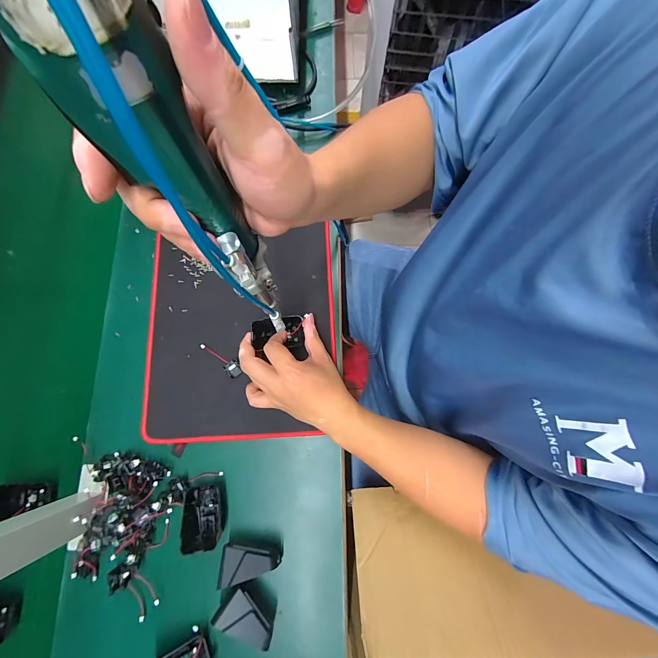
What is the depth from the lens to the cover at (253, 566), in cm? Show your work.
Edge pixels: (220, 563), (279, 563)
Actual span parallel to the image plane ≈ 7.1 cm
Span in the image = 279 - 220 = 59 px
Focal length ≈ 300 px
Depth = focal length × actual span / span in the image = 300 × 7.1 / 59 = 36.1 cm
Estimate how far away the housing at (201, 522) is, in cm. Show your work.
Edge pixels: (207, 483), (200, 552)
Actual span parallel to the image plane ≈ 8.6 cm
Span in the image = √((207 - 200)² + (552 - 483)²) = 69 px
Depth = focal length × actual span / span in the image = 300 × 8.6 / 69 = 37.4 cm
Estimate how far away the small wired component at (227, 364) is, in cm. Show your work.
Edge pixels: (202, 343), (238, 377)
Actual span parallel to the image plane ≈ 6.9 cm
Span in the image = √((238 - 202)² + (377 - 343)²) = 50 px
Depth = focal length × actual span / span in the image = 300 × 6.9 / 50 = 41.4 cm
